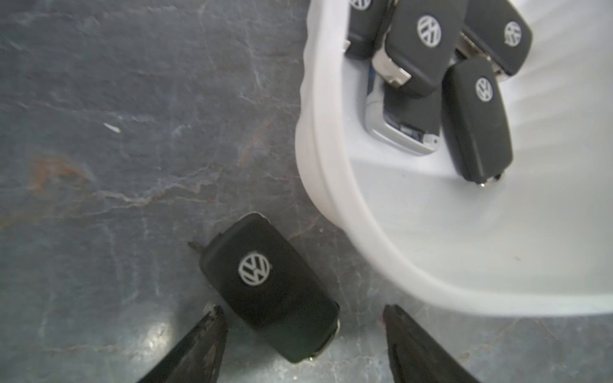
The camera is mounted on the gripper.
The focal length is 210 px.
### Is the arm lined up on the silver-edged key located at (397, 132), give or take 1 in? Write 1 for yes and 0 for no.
0

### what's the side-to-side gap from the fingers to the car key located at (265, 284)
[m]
Left 0.016 m.

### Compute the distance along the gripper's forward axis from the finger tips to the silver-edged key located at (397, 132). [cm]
4.3 cm.

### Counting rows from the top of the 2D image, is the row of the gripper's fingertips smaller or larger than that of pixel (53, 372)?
Smaller.

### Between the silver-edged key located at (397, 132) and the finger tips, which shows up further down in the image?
The finger tips.

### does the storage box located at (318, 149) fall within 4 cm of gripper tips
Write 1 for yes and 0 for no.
0

